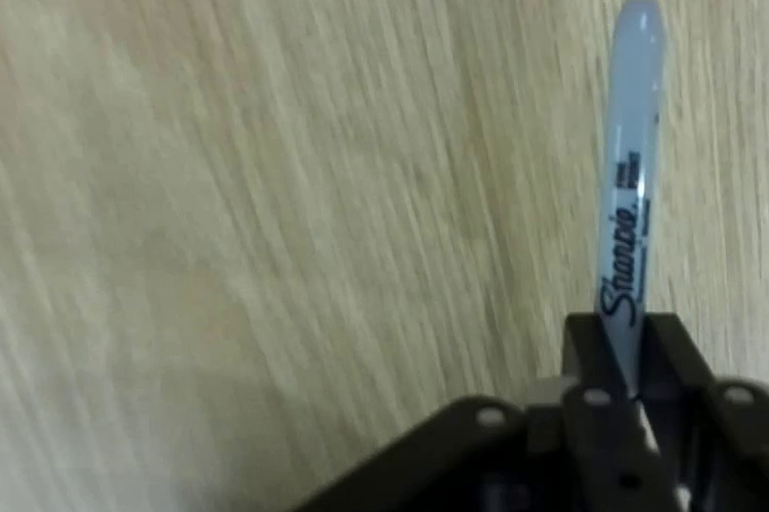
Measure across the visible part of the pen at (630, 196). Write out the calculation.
Actual size ≈ 1.0 cm
Edge pixels: (602, 195), (652, 198)
Size in the image = sqrt((652 - 602)^2 + (198 - 195)^2) = 50 px
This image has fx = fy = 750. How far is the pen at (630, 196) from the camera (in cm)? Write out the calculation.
Depth = focal length * actual size / size in the image = 750 * 1.0 / 50 = 15.0 cm
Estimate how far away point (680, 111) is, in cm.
18.5
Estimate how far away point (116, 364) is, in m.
0.210
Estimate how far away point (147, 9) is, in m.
0.176
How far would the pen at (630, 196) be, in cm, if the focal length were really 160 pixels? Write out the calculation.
Depth = focal length * actual size / size in the image = 160 * 1.0 / 50 = 3.2 cm
